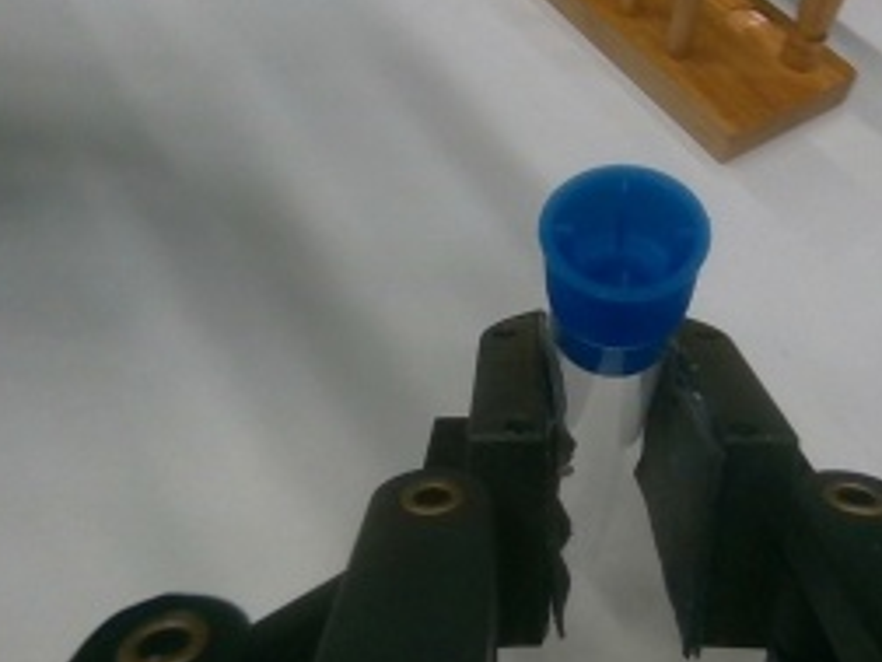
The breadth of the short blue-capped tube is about 13 millimeters.
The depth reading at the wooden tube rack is 289 millimeters.
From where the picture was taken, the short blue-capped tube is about 66 millimeters away.
